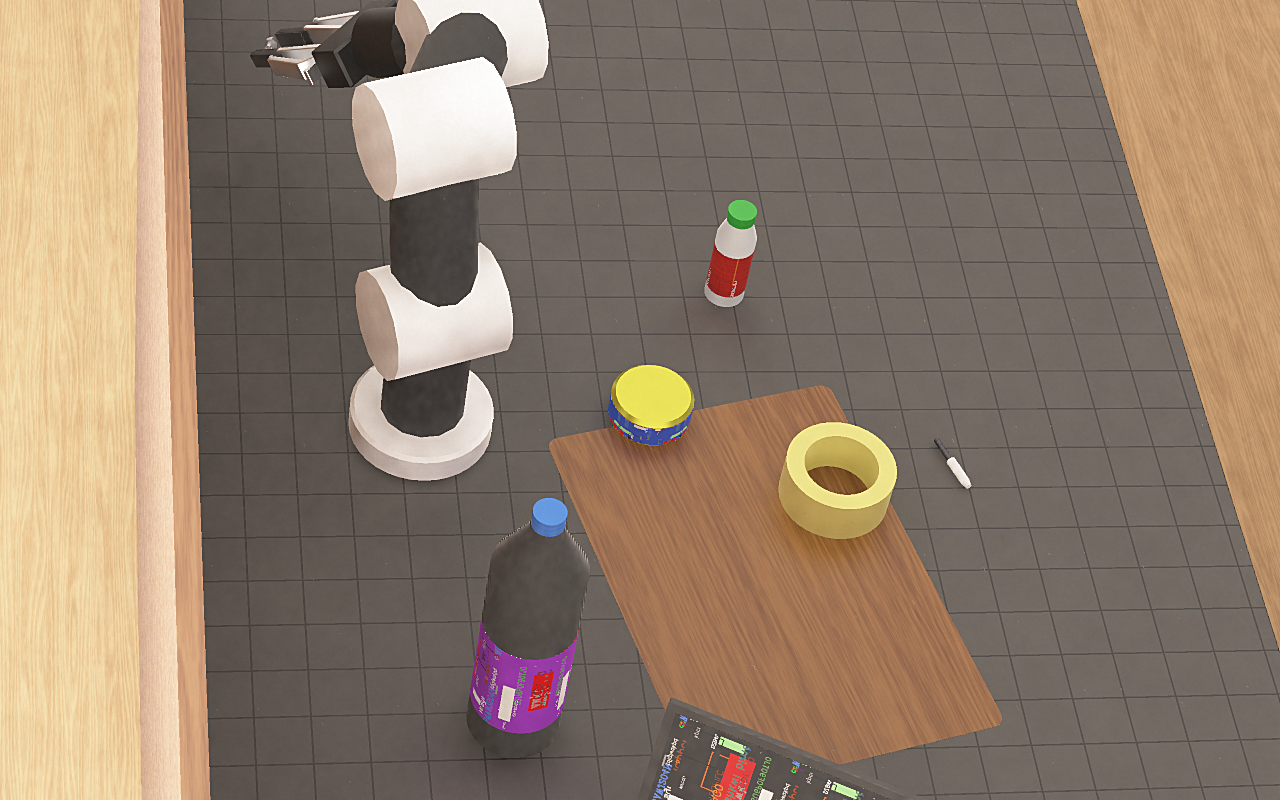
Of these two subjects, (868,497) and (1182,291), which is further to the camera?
(1182,291)

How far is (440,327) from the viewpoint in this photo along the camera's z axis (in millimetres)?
2854

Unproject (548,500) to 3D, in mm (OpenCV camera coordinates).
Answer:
(-79, 86, 2596)

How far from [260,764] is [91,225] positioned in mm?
1751

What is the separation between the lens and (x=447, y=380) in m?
2.93

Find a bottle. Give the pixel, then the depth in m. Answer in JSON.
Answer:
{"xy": [732, 255], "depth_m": 3.142}

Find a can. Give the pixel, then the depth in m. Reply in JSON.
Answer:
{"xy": [651, 405], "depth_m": 3.050}

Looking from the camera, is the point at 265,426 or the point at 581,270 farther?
the point at 581,270

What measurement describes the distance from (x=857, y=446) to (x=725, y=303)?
249 millimetres

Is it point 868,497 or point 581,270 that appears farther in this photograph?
point 581,270

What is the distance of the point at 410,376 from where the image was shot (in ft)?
9.58

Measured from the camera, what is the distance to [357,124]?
9.141ft

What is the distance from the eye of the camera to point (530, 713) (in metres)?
2.74

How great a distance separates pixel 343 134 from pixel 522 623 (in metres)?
0.84

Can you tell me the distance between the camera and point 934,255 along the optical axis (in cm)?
329.3

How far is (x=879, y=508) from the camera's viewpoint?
3003 millimetres

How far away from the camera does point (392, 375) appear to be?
2878 mm

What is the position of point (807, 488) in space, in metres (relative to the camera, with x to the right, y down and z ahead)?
(0.166, 0.088, 2.989)

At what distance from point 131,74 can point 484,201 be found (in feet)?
4.78
